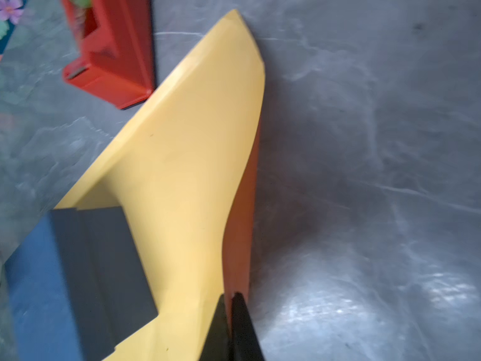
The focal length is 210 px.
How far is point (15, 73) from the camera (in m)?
0.417
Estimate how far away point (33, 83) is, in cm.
37.5
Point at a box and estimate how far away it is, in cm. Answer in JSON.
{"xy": [44, 278], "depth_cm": 19.6}
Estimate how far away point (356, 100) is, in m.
0.136
